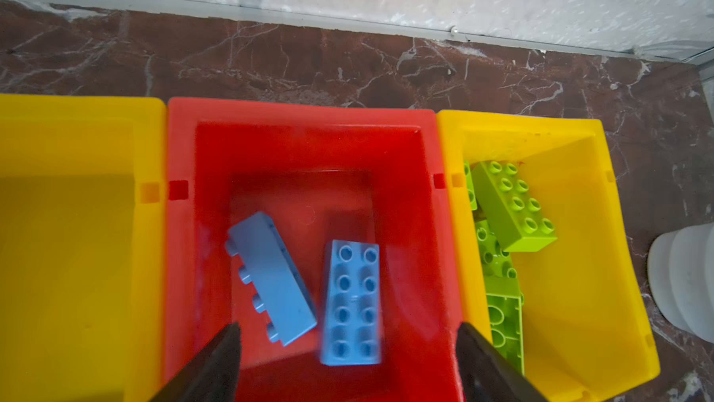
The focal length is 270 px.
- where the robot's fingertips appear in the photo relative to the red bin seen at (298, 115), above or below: below
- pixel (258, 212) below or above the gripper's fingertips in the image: above
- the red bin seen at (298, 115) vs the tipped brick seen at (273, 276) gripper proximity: tipped brick
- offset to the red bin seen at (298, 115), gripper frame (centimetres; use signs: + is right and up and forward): [-2.1, 6.1, 5.5]
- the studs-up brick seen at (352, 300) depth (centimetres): 15.2
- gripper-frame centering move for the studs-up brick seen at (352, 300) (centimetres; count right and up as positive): [0.3, -3.4]
